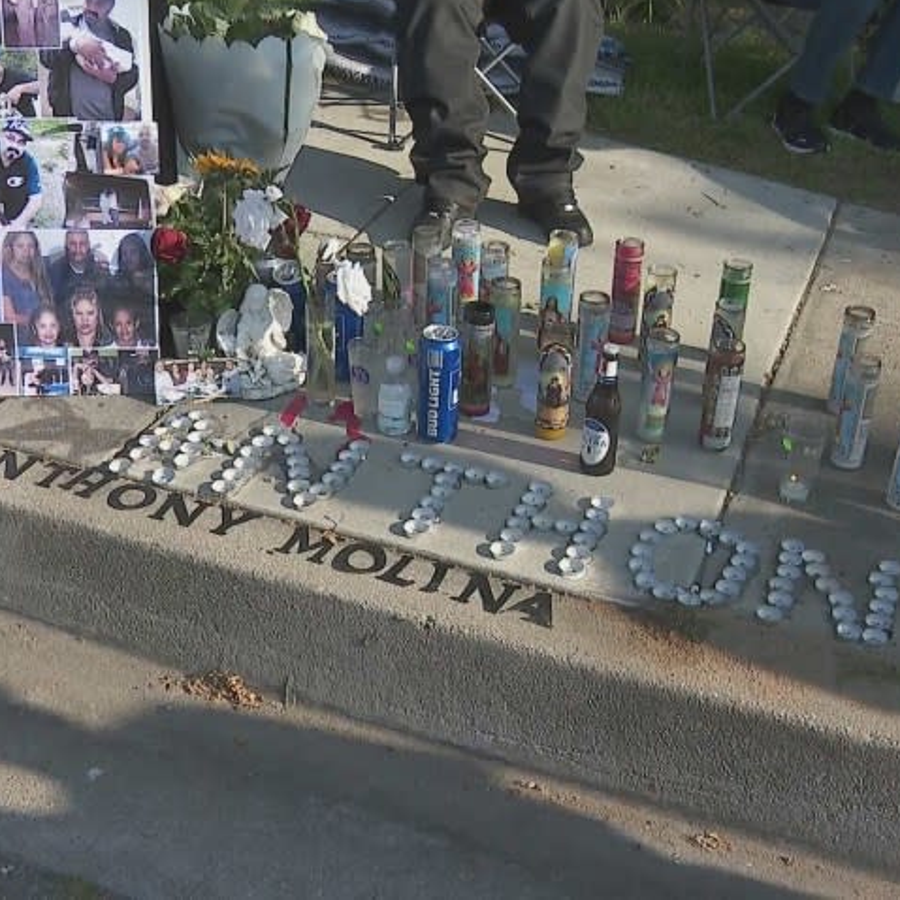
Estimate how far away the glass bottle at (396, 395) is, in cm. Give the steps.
Opposite edges: (396, 353), (393, 436)
Physical span ≈ 19.4 cm
Span in pixels = √((396 − 393)² + (436 − 353)²) = 83 px
Focal length ≈ 1470 px
Distance from the camera = focal length × physical span / span in pixels = 1470 × 19.4 / 83 = 343.6 cm
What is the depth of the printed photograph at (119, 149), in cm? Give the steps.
Opposite edges: (82, 147), (158, 147)
Physical span ≈ 17.6 cm
Span in pixels = 158 − 82 = 76 px
Distance from the camera = focal length × physical span / span in pixels = 1470 × 17.6 / 76 = 340.4 cm
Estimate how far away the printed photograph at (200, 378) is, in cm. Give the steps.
Opposite edges: (154, 372), (236, 369)
Physical span ≈ 20.1 cm
Span in pixels = √((236 − 154)² + (372 − 369)²) = 82 px
Distance from the camera = focal length × physical span / span in pixels = 1470 × 20.1 / 82 = 360.3 cm
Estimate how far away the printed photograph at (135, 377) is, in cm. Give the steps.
Opposite edges: (138, 350), (138, 398)
Physical span ≈ 11.9 cm
Span in pixels = 398 − 350 = 48 px
Distance from the camera = focal length × physical span / span in pixels = 1470 × 11.9 / 48 = 364.4 cm
